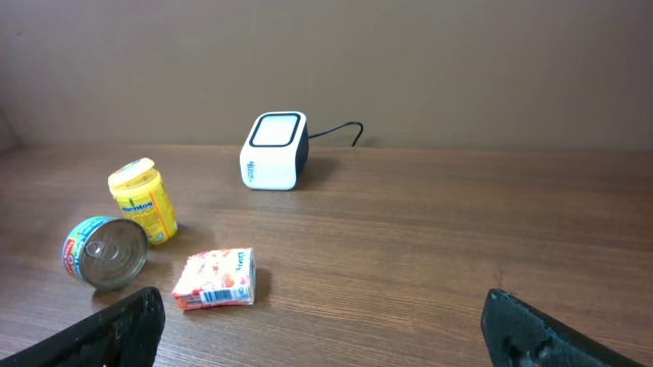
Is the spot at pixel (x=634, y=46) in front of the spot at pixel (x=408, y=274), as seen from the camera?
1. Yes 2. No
2

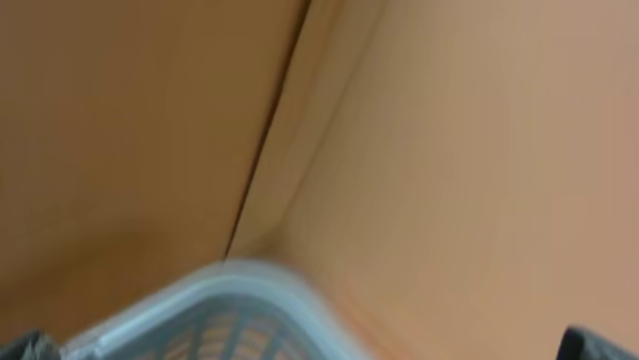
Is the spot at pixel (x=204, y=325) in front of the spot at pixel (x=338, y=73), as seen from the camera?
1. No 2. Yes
2

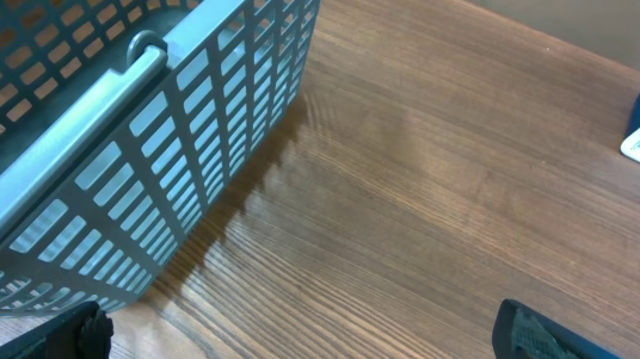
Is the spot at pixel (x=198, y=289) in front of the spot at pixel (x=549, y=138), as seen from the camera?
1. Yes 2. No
1

